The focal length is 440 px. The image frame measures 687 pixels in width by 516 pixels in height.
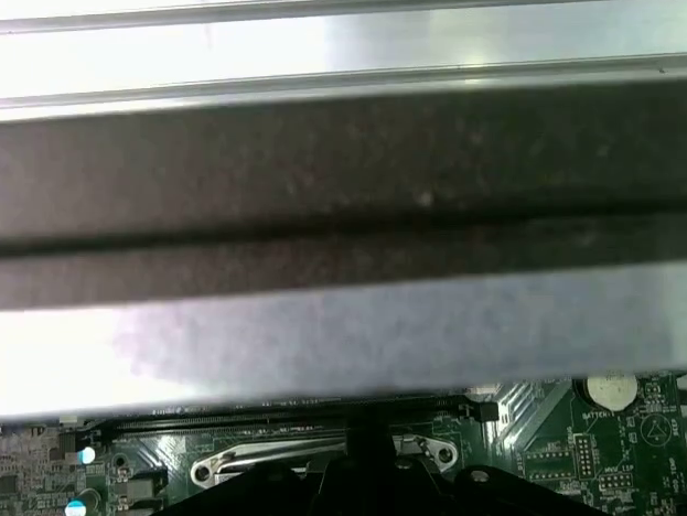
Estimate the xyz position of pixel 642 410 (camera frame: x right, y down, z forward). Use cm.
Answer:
(11.9, 6.1, 17.2)

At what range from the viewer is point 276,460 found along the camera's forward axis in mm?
166

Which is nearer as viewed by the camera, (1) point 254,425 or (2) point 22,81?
(1) point 254,425

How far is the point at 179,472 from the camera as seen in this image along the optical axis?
6.56 inches

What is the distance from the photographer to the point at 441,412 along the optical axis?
0.170 metres

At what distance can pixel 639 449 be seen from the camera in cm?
17.0

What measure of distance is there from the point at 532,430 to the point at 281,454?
98 mm

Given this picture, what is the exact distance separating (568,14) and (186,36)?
0.618 feet

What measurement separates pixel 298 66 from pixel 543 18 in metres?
0.124

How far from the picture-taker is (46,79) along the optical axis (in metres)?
0.207

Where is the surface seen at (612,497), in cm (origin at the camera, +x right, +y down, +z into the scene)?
(10.5, 9.4, 16.8)

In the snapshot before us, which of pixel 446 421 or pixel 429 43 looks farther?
pixel 429 43

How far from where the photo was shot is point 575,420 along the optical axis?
0.561 feet

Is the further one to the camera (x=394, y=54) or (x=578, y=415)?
(x=394, y=54)

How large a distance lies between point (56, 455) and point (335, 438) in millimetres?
109

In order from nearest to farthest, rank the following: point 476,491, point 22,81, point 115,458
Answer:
point 476,491, point 115,458, point 22,81

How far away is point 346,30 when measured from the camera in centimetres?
21.3

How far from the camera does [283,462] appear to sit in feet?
0.544

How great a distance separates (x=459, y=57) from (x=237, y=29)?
109 millimetres

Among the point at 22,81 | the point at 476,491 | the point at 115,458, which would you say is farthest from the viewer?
the point at 22,81

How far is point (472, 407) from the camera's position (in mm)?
158

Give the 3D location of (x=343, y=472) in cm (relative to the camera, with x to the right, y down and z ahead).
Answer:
(0.0, 5.1, 10.3)
